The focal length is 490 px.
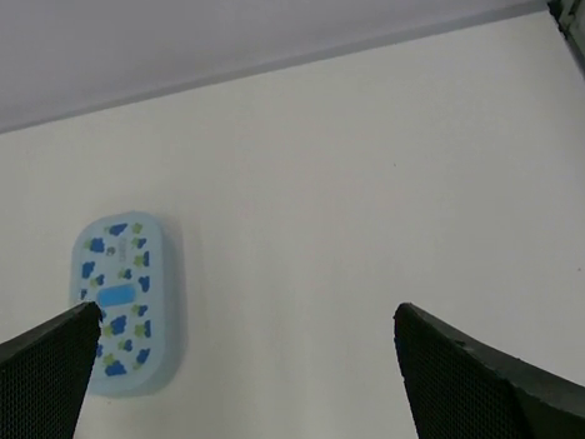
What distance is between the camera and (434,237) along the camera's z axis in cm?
50.9

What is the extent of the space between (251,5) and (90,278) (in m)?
0.359

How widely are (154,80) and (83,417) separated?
42.7 cm

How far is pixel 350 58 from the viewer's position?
25.08 inches

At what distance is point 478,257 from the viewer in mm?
494

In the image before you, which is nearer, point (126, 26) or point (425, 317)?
point (425, 317)

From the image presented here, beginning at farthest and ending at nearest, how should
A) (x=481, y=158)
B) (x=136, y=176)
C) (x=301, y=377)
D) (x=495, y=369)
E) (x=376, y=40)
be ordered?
(x=376, y=40) → (x=136, y=176) → (x=481, y=158) → (x=301, y=377) → (x=495, y=369)

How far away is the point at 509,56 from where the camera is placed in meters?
0.601

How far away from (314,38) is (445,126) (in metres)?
0.202

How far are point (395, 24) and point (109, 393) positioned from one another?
541mm

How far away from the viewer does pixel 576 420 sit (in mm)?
70

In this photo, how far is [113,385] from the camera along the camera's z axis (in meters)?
0.431

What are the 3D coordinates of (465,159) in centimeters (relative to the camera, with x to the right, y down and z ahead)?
(18.6, -6.4, 54.6)

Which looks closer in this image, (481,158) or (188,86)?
(481,158)

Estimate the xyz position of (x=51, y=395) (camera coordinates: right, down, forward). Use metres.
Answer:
(-0.057, 0.041, 0.109)

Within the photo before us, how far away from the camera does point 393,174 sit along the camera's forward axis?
55.0 centimetres

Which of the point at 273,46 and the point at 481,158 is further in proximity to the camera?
the point at 273,46

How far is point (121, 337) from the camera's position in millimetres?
450

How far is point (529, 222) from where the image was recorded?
1.651 ft

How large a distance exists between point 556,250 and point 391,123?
0.722 feet

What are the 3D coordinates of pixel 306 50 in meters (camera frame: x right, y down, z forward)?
(0.017, -0.217, 0.645)

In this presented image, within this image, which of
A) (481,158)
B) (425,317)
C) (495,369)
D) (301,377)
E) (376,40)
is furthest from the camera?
(376,40)

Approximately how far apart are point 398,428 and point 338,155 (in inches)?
11.65
